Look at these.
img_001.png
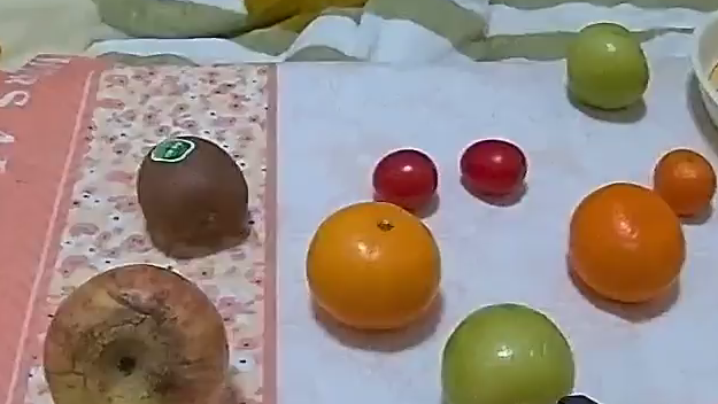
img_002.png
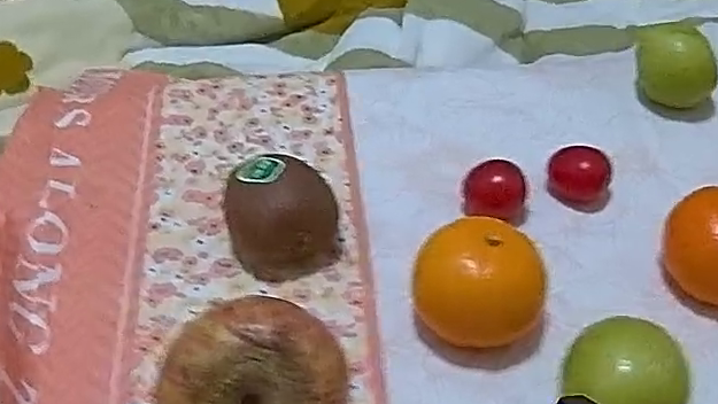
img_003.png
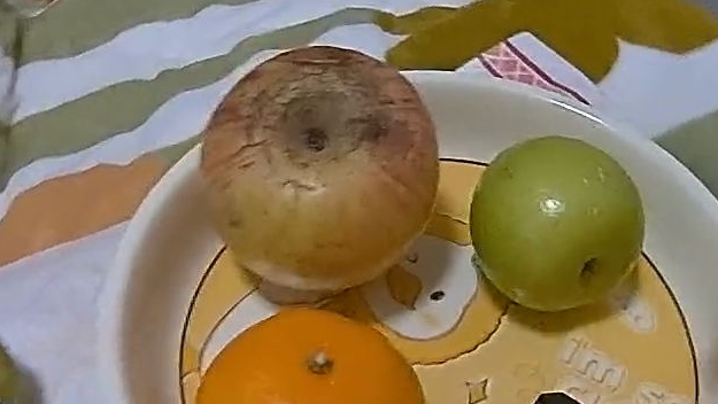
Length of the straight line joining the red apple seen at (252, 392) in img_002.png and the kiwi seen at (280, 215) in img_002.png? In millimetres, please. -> The kiwi seen at (280, 215) in img_002.png lies at a distance from the red apple seen at (252, 392) in img_002.png of about 116 millimetres.
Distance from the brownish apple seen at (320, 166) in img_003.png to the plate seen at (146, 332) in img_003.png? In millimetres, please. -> The real-world distance between the plate seen at (146, 332) in img_003.png and the brownish apple seen at (320, 166) in img_003.png is approximately 71 millimetres.
